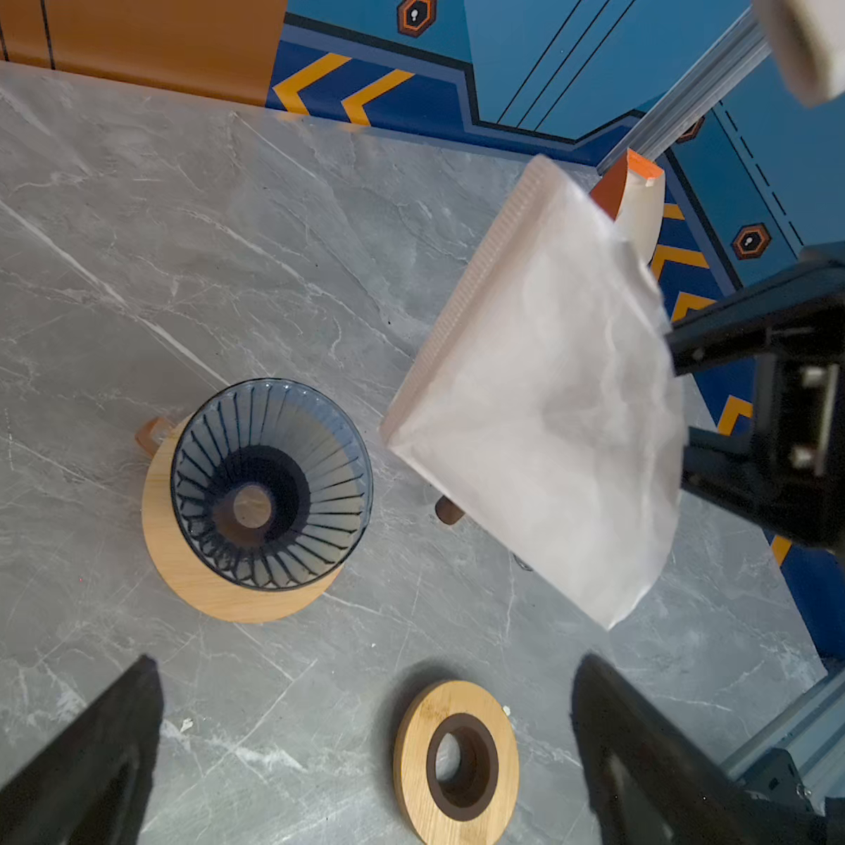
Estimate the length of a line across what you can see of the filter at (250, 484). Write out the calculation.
True size: about 9.4 cm
Opposite edges: (170, 484), (372, 484)
Apparent size = 372 - 170 = 202 px
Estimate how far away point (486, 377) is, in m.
0.15
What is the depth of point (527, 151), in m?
0.73
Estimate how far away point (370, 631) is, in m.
0.37
